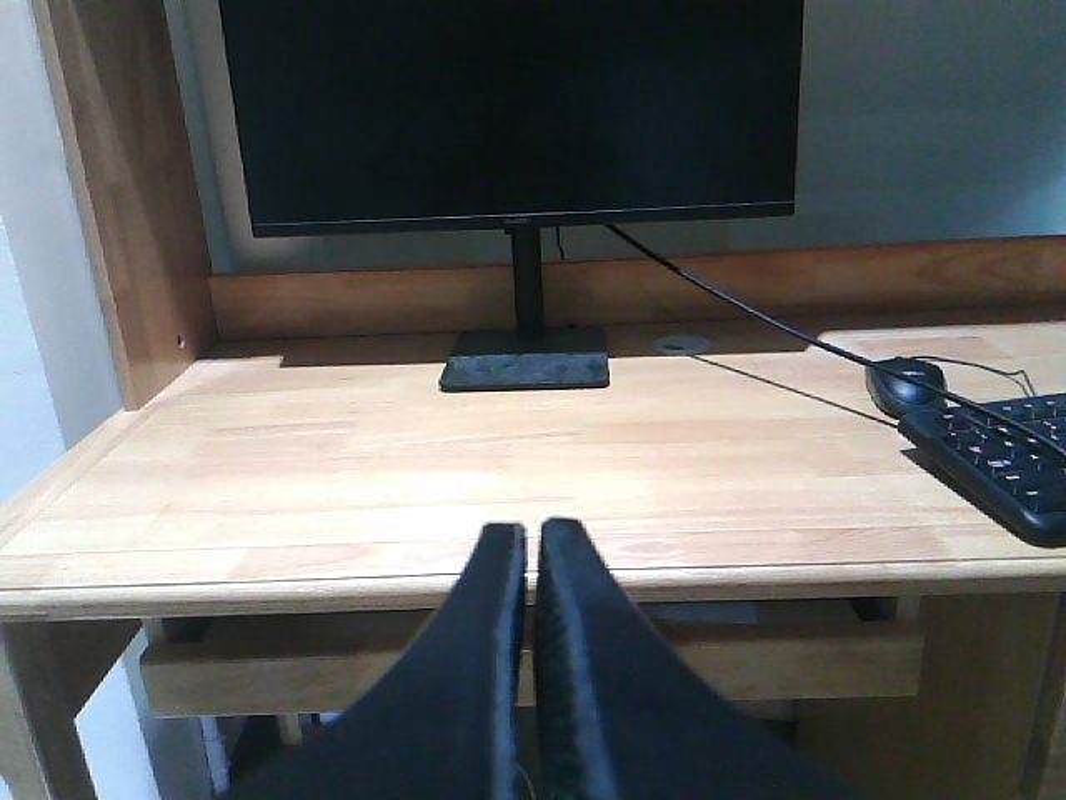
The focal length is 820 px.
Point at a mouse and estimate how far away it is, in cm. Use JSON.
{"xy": [905, 384], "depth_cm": 71.7}
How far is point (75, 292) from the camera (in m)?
0.80
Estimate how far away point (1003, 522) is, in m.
0.55
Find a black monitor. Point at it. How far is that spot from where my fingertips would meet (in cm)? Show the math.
Where the fingertips would meet: at (534, 577), depth ~ 12.0 cm
Black monitor: at (508, 109), depth ~ 77.7 cm
Forward = object depth - fingertip depth = 77.7 - 12.0 = 65.7 cm
Right of the fingertips ~ -2.4 cm
Down from the fingertips ~ -27.8 cm
Distance = sqrt(forward**2 + right**2 + down**2) = sqrt(65.7**2 + (-2.4)**2 + (-27.8)**2) = 71.4 cm
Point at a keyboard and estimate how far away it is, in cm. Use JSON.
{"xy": [998, 460], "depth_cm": 57.5}
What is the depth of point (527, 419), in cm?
74.7
